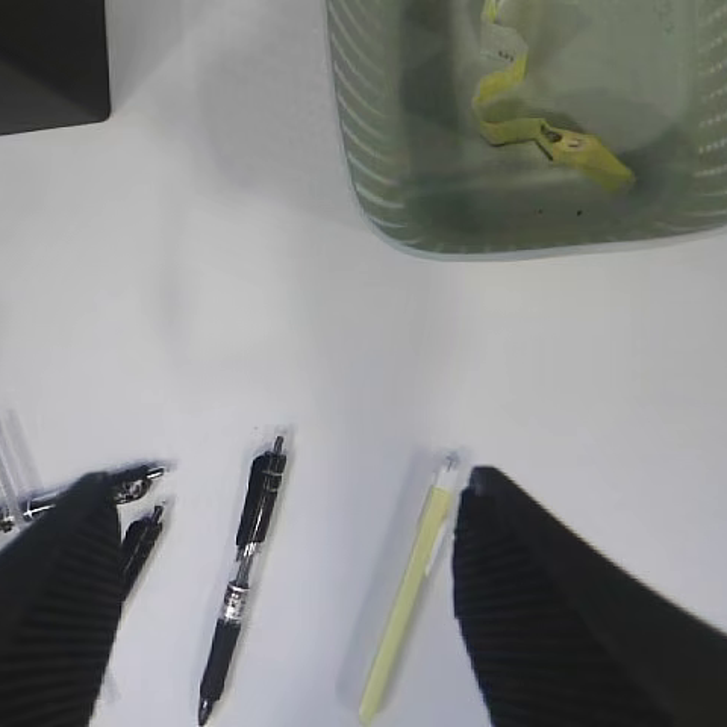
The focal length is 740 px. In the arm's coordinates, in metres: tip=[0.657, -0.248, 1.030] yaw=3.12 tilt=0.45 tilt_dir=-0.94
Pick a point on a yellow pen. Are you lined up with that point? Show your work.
Yellow pen: at (432, 526)
Going straight down, the gripper lands at: (414, 351)
Offset right in the picture ~ 0.010 m
Offset up in the picture ~ -0.076 m
Picture right, in the arm's axes = (cos(yaw), sin(yaw)) = (cos(3.12), sin(3.12)) = (-1.000, 0.022)
Picture up, in the arm's axes = (-sin(yaw), cos(yaw)) = (-0.022, -1.000)
Move = offset right * picture right + offset up * picture up = 0.010 * (-1.000, 0.022) + (-0.076) * (-0.022, -1.000) = (-0.008, 0.076) m
New position = tip + move = (0.657, -0.248) + (-0.008, 0.076) = (0.649, -0.172) m
Distance to move = sqrt((-0.008)**2 + 0.076**2) = 0.076 m
Lined up (within 0.02 m)? 0.076 >= 0.02, so no
